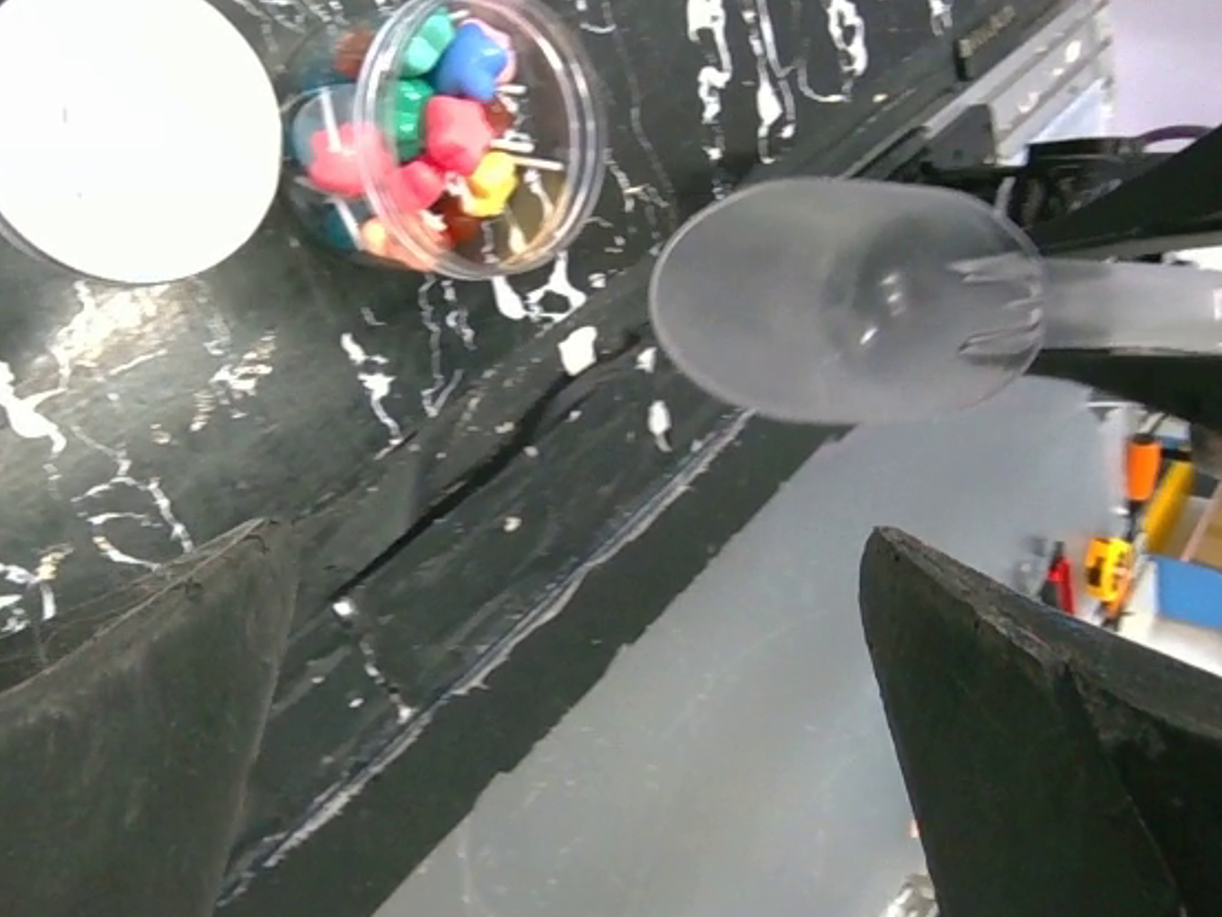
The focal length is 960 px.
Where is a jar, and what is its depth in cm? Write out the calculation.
Pixel: (438, 109)
Edges: (286, 137), (602, 129)
Apparent size = sqrt((602 - 286)^2 + (137 - 129)^2) = 316 px
Physical size ≈ 9.7 cm
Distance = focal length * physical size / apparent size = 960 * 9.7 / 316 = 29.5 cm
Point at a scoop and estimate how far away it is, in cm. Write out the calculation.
Pixel: (862, 301)
Edges: (946, 191), (946, 412)
Apparent size = 412 - 191 = 221 px
Physical size ≈ 5.8 cm
Distance = focal length * physical size / apparent size = 960 * 5.8 / 221 = 25.2 cm
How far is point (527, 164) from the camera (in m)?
0.33
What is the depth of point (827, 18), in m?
0.47
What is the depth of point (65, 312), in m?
0.26
